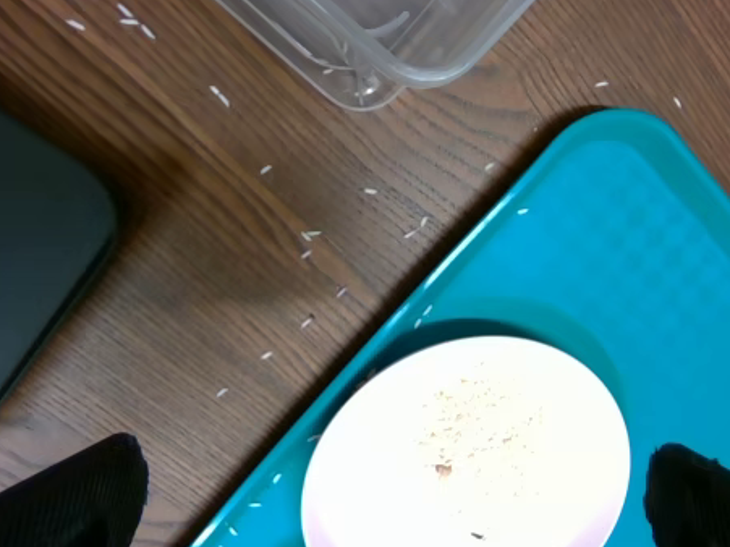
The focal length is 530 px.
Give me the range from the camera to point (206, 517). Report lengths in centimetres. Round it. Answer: 29 cm
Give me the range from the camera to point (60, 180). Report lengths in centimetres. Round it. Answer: 24 cm
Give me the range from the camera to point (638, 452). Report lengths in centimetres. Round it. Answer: 32 cm
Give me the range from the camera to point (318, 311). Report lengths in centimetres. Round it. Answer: 27 cm
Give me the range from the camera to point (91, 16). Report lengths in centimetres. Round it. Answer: 23 cm
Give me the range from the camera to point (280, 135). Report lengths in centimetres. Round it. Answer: 25 cm
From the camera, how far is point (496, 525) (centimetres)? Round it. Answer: 31 cm
